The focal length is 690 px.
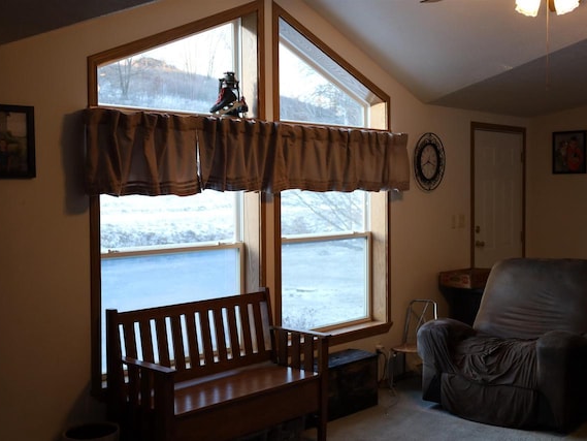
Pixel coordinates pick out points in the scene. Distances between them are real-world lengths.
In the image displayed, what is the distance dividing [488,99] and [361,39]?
1385 millimetres

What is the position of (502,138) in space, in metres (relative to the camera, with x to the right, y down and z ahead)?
(1.91, -0.74, 6.27)

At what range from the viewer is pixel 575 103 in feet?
20.4

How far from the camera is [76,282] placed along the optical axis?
346cm

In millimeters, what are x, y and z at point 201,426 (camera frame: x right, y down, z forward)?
(-434, 970, 3233)

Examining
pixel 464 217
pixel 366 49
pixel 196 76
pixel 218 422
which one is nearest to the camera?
pixel 218 422

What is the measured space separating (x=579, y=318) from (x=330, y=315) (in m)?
1.62

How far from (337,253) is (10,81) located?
251 centimetres

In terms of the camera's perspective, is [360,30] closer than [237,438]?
No

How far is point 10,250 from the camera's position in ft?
10.6

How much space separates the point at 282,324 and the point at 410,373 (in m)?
1.37

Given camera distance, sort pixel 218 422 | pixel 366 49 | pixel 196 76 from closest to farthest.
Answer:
pixel 218 422 → pixel 196 76 → pixel 366 49

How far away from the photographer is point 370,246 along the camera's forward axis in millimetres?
5124

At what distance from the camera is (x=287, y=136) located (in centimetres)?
418

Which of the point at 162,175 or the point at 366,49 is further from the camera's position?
the point at 366,49

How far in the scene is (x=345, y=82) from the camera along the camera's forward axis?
4866 mm

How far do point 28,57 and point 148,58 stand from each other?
0.72 m

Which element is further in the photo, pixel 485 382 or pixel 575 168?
pixel 575 168

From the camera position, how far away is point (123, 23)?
3.60m

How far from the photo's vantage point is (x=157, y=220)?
12.7 ft

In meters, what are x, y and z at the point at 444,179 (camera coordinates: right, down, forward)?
(1.22, -0.34, 5.59)

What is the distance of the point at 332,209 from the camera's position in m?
4.85

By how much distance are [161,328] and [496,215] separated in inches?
146
